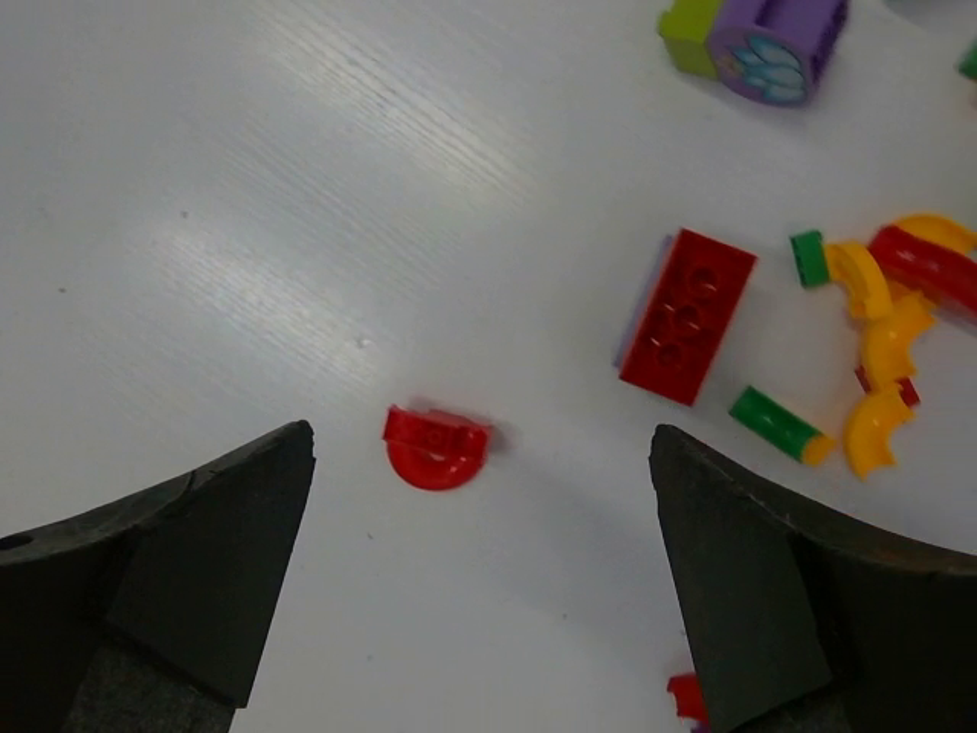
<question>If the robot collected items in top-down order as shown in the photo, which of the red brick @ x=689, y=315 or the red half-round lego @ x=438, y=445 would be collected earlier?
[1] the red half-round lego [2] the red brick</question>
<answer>[2] the red brick</answer>
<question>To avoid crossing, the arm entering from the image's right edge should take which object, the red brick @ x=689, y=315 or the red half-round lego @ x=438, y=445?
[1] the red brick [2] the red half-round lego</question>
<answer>[1] the red brick</answer>
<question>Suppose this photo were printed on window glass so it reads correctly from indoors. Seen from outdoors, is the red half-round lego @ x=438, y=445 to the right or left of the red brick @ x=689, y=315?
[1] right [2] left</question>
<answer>[1] right</answer>
